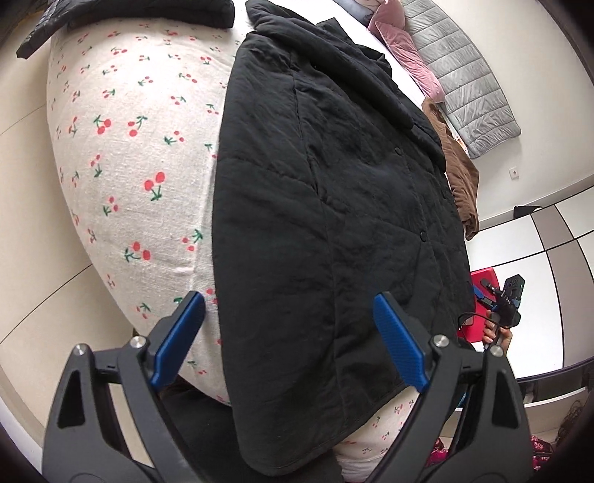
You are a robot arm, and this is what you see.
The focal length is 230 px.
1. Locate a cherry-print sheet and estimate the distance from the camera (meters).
column 123, row 156, 0.099 m
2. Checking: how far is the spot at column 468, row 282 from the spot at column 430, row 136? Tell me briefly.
Somewhere around 0.387 m.
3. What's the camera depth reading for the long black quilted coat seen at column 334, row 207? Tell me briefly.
Estimated at 0.171 m.
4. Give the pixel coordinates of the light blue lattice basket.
I don't see any light blue lattice basket in this image.
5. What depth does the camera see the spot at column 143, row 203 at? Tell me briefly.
The depth is 0.104 m.
